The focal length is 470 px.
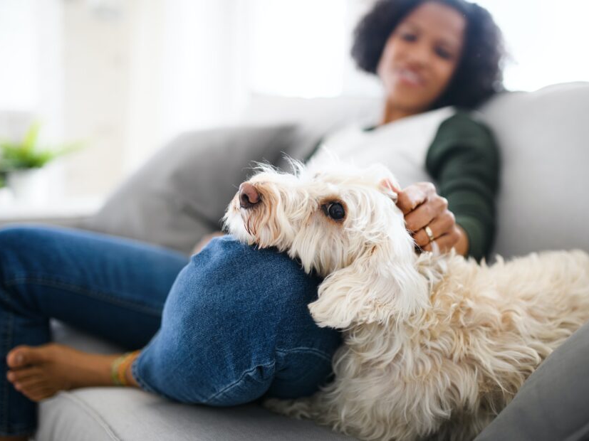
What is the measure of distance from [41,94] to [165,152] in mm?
2685

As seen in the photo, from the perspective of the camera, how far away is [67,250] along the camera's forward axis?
1154 millimetres

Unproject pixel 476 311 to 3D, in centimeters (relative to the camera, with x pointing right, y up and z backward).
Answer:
(30, -15, -77)

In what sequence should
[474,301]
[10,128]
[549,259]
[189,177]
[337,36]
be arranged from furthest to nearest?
1. [10,128]
2. [337,36]
3. [189,177]
4. [549,259]
5. [474,301]

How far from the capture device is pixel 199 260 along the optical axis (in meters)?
0.81

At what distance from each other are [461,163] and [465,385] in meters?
0.59

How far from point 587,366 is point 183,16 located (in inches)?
135

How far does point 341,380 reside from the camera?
816 millimetres

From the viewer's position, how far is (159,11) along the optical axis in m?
3.48

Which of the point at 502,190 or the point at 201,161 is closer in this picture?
the point at 502,190

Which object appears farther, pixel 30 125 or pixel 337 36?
pixel 30 125

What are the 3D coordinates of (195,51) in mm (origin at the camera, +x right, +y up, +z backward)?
(-713, 1221, -3391)

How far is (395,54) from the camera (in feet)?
4.92

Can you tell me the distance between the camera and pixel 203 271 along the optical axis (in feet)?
2.56

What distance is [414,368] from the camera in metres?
0.75

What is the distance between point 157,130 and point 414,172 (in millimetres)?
2754

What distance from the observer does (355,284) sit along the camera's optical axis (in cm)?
73

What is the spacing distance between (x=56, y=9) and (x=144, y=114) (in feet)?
3.56

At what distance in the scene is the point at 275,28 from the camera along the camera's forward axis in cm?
317

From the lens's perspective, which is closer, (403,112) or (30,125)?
(403,112)

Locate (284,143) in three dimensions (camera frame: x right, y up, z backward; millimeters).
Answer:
(-36, 285, -1724)

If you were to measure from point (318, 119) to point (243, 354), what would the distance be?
47.0 inches

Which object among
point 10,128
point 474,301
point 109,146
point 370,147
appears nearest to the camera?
point 474,301
